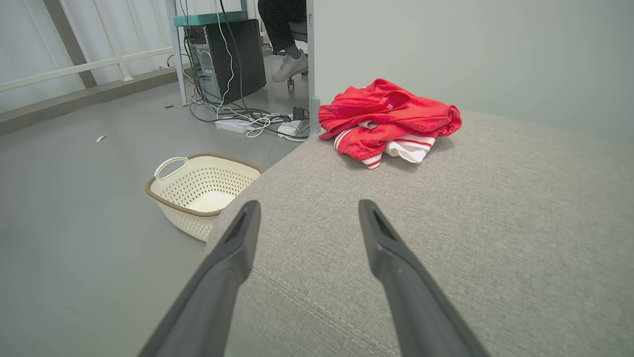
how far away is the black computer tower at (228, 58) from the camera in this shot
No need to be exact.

approximately 147 cm

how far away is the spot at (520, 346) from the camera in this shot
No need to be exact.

approximately 15 cm

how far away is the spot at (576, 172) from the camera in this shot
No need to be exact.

approximately 27 cm

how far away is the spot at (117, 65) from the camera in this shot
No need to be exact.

approximately 181 cm

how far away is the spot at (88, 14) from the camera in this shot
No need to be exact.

approximately 157 cm

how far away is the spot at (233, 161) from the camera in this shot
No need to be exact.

approximately 75 cm

